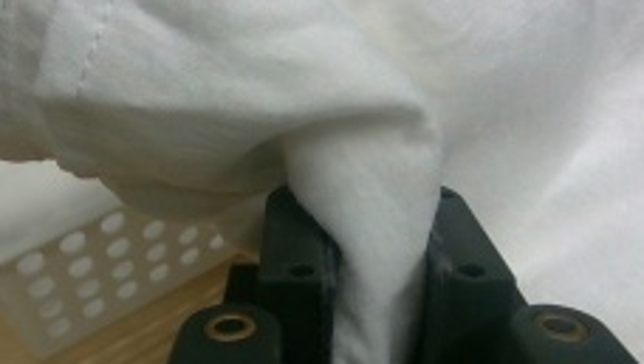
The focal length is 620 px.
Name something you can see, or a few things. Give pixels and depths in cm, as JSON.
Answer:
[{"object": "basket", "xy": [55, 283], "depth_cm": 21.1}]

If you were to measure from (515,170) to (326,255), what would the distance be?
0.058 meters

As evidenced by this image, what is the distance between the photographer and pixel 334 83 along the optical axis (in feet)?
0.277

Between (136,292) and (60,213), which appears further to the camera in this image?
(136,292)

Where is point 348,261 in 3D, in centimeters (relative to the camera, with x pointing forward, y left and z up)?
(8.8, -0.4, -1.1)

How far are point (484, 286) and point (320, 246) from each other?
0.074 ft

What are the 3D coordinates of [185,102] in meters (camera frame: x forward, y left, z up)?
(0.086, 0.019, 0.011)

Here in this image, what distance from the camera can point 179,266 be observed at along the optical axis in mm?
258

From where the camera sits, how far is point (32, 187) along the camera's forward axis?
0.302 m

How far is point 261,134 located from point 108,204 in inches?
5.19

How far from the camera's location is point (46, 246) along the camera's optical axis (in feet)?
0.639

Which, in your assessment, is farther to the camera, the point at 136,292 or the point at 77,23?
the point at 136,292

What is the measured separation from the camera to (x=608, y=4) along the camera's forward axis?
0.156m

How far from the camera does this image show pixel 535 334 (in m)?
0.070

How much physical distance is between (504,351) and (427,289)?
0.61 inches

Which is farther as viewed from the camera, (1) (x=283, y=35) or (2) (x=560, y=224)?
(2) (x=560, y=224)

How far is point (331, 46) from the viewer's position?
8.5 cm

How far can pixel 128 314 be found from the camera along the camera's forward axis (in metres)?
0.258
